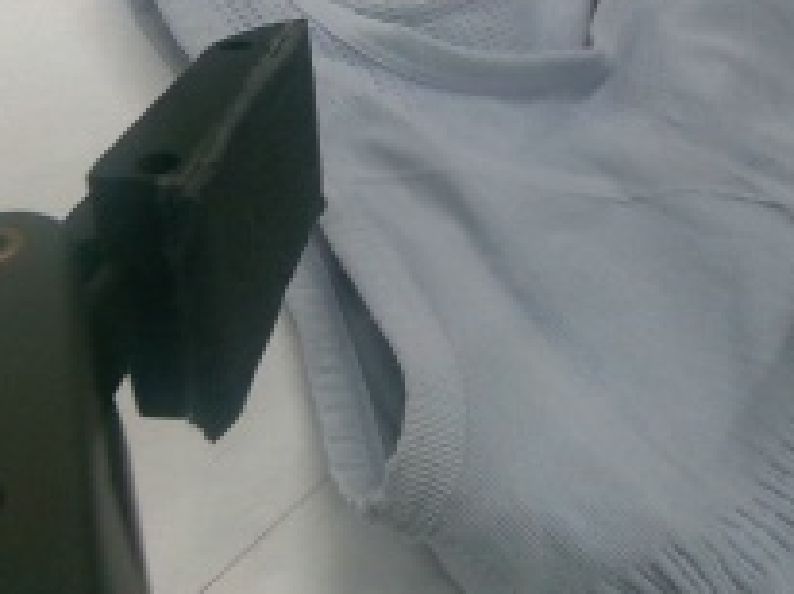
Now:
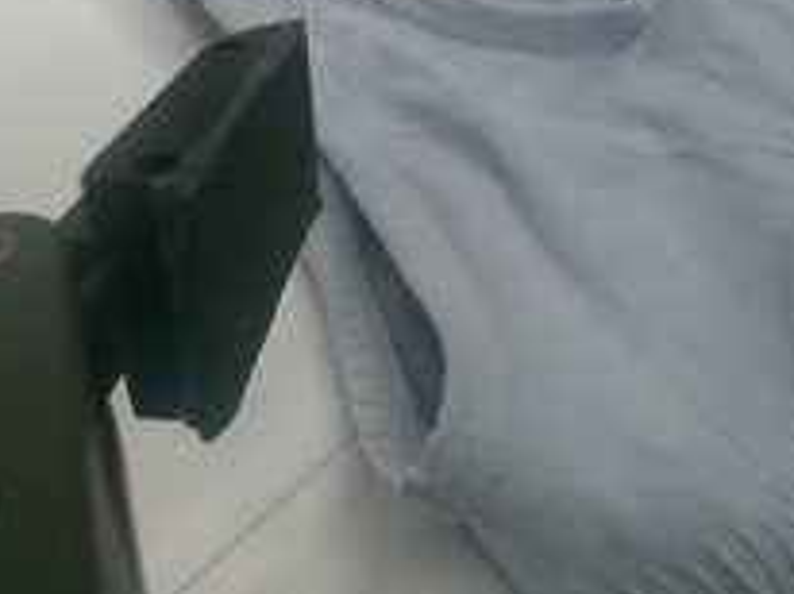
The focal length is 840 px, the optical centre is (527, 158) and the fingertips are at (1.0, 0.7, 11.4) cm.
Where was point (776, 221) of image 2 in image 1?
[726, 261]
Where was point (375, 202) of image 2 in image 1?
[348, 245]
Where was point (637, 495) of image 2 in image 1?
[587, 514]
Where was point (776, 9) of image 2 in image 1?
[733, 59]
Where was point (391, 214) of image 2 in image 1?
[362, 256]
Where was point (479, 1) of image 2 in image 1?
[452, 52]
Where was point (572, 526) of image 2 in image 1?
[525, 544]
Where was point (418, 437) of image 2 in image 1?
[382, 464]
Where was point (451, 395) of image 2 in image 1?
[411, 422]
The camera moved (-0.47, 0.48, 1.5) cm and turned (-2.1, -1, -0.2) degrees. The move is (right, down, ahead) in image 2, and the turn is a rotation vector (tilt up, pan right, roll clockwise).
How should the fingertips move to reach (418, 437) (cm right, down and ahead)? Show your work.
Match in image 1: (382, 464)
Lens distortion: small, but the shift is too small to rely on once the turn is undone
Depth ≈ 19.2 cm
Right of the camera = (x - centre x) * depth / focal length = (418 - 527) * 19.2 / 840 = -2.5 cm
Down from the camera = (y - centre y) * depth / focal length = (437 - 158) * 19.2 / 840 = 6.4 cm
Offset = (right, down, depth) - fingertips = (-2.5, 6.4, 19.2) - (1.0, 0.7, 11.4) = (-3.5, 5.7, 7.8) cm
If I closed now, would that point be between the fingertips? no
